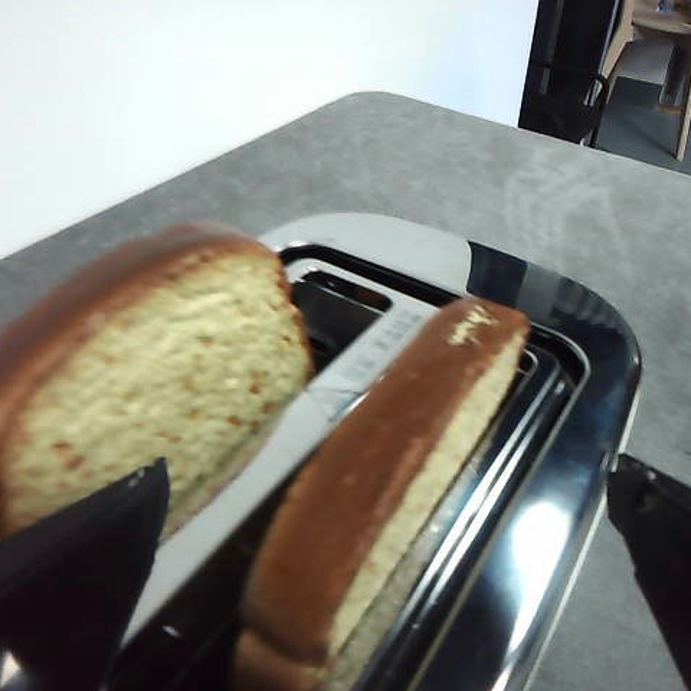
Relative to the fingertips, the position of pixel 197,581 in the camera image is lower.
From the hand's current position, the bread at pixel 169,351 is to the left.
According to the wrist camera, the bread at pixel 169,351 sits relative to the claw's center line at 0.012 meters up.
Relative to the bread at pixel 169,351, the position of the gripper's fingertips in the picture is lower.
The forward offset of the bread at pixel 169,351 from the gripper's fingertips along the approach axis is 0.041 meters.
